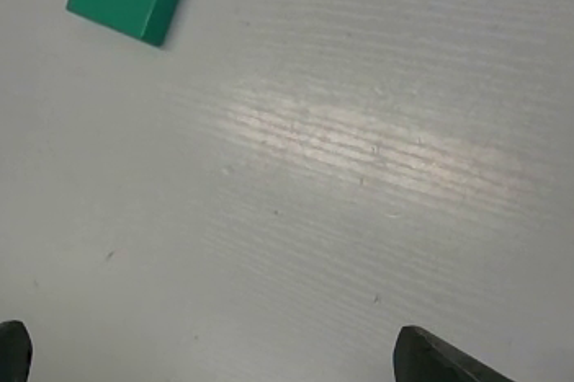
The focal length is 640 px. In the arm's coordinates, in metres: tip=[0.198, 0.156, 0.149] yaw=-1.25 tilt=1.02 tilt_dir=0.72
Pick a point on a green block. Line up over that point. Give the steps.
Green block: at (133, 4)
Spot straight below the gripper: (395, 314)
Gap right in the image ≈ -0.123 m
Gap up in the image ≈ 0.149 m
Image right, in the arm's axes = (cos(yaw), sin(yaw)) = (cos(-1.25), sin(-1.25)) = (0.315, -0.949)
Image up, in the arm's axes = (-sin(yaw), cos(yaw)) = (0.949, 0.315)
Move = gap right × image right + gap up × image up = -0.123 × (0.315, -0.949) + 0.149 × (0.949, 0.315) = (0.103, 0.164) m
Target = tip + move = (0.198, 0.156) + (0.103, 0.164) = (0.301, 0.320) m
Distance to move = √(0.103² + 0.164²) = 0.194 m
Lined up to begin with (within 0.02 m)? 0.194 ≥ 0.02, so no
